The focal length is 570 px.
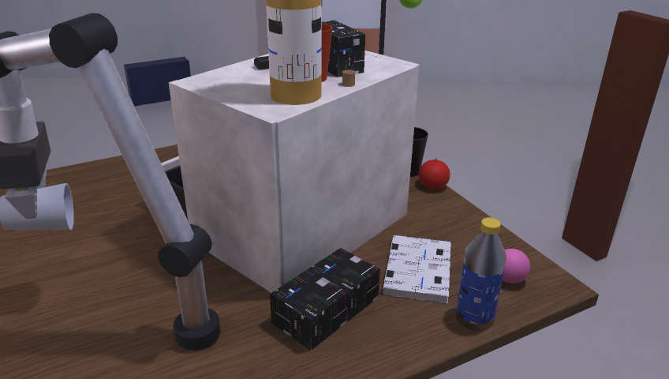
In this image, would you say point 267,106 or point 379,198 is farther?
point 379,198

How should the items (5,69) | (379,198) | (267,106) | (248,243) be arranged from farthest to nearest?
(379,198) > (248,243) > (267,106) > (5,69)

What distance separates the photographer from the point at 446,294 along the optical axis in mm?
1049

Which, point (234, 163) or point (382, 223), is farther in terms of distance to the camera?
point (382, 223)

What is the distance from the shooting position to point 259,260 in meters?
1.06

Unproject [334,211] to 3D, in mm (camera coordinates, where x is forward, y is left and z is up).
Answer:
(1091, -1, -41)

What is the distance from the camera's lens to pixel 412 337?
978 mm

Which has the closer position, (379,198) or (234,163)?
(234,163)

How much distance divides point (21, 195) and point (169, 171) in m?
0.45

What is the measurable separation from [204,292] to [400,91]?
20.89 inches

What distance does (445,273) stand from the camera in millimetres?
1103

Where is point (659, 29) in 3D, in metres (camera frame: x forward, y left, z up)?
(1.899, -1.078, 0.531)

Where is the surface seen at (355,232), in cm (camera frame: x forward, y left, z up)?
(117.4, -4.3, -8.8)

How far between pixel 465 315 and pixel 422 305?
3.46 inches

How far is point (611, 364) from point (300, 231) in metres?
1.38

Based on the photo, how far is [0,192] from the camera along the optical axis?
1388mm

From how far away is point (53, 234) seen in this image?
1.24m

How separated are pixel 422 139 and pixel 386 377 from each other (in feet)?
2.22

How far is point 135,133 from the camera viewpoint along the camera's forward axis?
79.5 centimetres

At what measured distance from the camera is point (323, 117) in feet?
3.18

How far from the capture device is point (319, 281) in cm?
99.9

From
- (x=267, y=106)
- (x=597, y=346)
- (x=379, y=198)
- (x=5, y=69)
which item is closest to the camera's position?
(x=5, y=69)

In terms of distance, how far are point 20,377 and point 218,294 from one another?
1.110 ft
